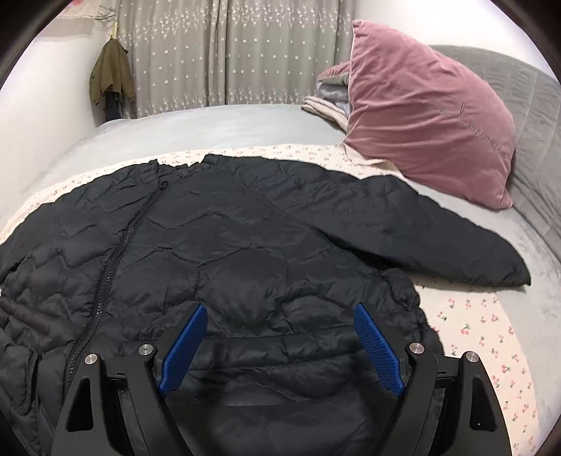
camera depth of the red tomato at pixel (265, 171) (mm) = Not in this picture.
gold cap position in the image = Not found.
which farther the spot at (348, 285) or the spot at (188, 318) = spot at (348, 285)
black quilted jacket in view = YES.
